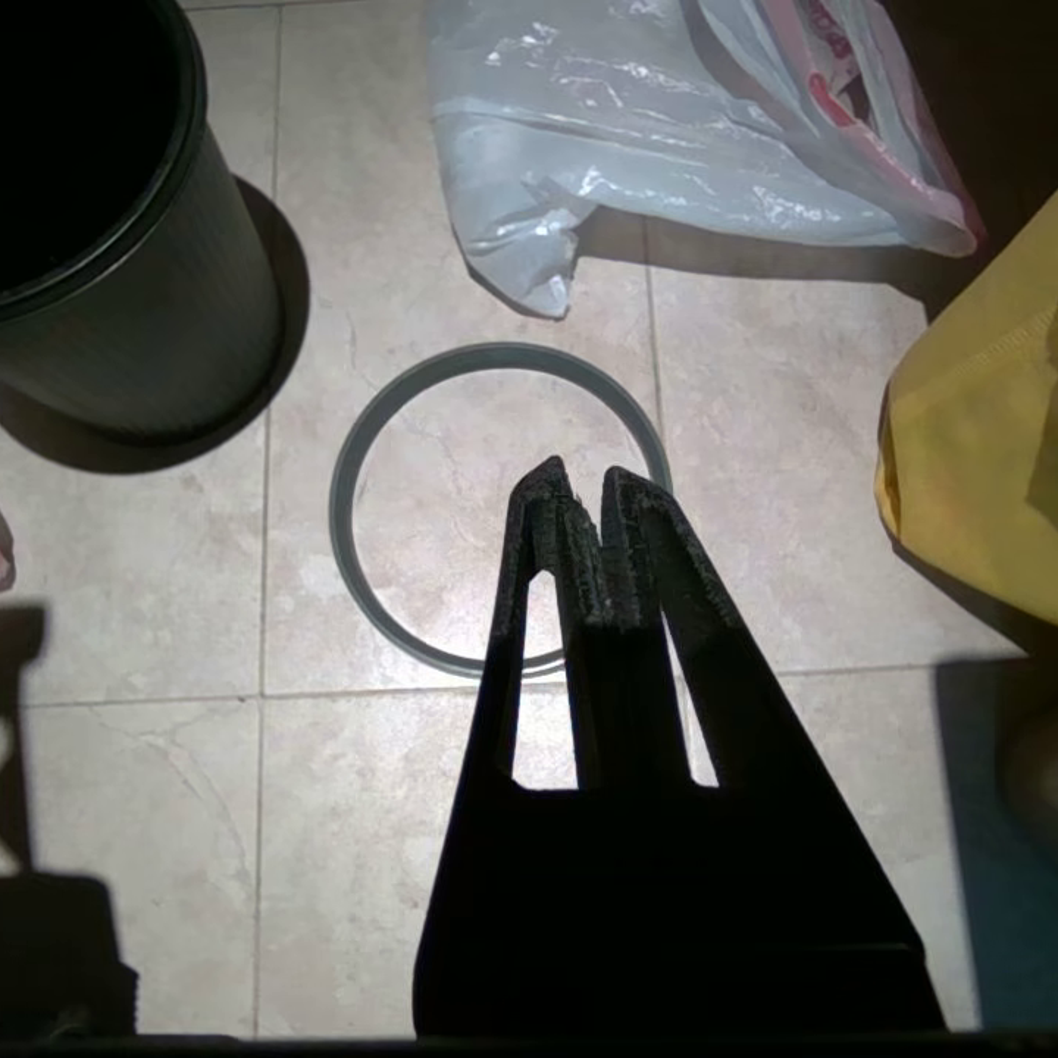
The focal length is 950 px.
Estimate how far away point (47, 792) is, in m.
0.677
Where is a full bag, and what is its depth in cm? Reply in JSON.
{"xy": [638, 132], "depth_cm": 70.1}
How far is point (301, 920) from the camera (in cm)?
65.0
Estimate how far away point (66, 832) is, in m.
0.670
